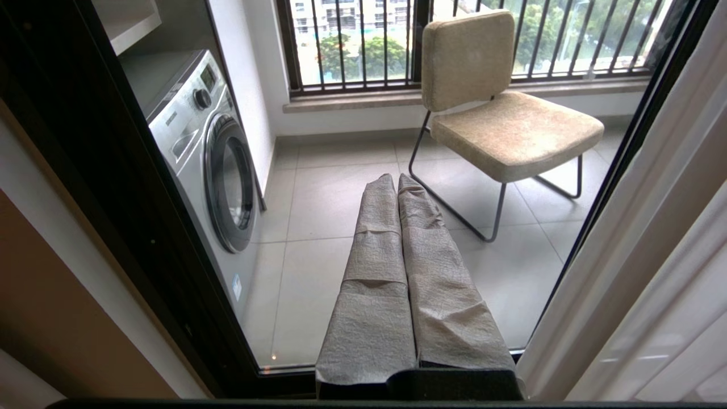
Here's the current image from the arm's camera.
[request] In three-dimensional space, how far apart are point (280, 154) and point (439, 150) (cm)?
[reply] About 100.0 cm
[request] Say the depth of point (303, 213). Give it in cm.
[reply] About 190.7 cm
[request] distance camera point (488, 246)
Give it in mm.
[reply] About 1686 mm
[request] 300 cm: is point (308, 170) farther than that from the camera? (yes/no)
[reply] No
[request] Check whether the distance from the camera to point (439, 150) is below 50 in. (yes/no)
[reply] No
